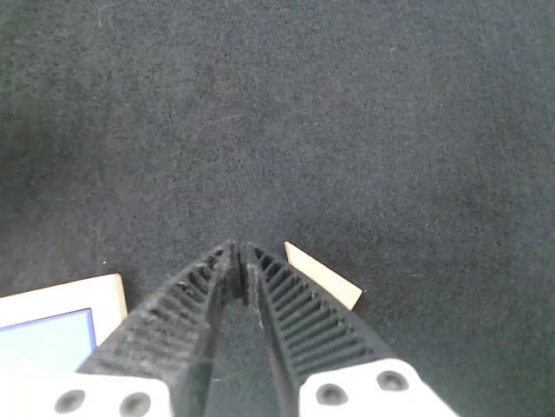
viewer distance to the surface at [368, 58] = 172 millimeters
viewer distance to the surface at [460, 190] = 165 millimeters
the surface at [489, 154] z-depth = 169 millimeters
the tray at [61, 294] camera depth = 146 millimeters
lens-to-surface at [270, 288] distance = 110 millimeters
